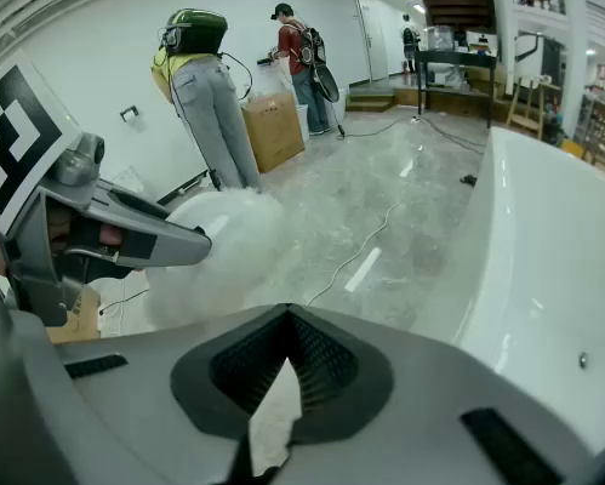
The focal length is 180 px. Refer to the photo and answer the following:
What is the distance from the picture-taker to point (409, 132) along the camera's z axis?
160.3cm

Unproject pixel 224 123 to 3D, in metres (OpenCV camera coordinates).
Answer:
(-0.471, -0.725, 0.917)

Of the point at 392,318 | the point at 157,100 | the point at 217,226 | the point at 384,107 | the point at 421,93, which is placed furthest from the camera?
the point at 384,107

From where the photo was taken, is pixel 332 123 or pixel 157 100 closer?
pixel 157 100

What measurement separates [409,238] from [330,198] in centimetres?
54.0

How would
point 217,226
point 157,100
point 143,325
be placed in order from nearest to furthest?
point 217,226, point 143,325, point 157,100

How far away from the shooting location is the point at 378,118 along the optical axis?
207.2 cm

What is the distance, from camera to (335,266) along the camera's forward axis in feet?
2.770

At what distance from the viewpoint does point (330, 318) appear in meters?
0.095

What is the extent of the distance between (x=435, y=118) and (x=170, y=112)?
3168 millimetres

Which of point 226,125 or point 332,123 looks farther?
point 332,123

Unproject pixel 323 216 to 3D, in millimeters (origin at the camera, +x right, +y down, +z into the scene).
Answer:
(123, -152, 1071)

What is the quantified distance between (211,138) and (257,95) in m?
1.248

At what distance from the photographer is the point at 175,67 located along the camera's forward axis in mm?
619

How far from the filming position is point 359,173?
1.279m

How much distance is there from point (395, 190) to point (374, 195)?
0.496ft

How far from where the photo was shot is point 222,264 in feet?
0.480

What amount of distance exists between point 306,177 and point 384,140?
959 mm

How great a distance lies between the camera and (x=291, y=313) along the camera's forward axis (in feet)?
0.335

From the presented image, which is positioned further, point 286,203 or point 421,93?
point 421,93

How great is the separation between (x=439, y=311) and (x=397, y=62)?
243.28 inches

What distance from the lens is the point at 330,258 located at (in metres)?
0.875

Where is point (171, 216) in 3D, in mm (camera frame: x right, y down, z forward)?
(-120, -21, 143)
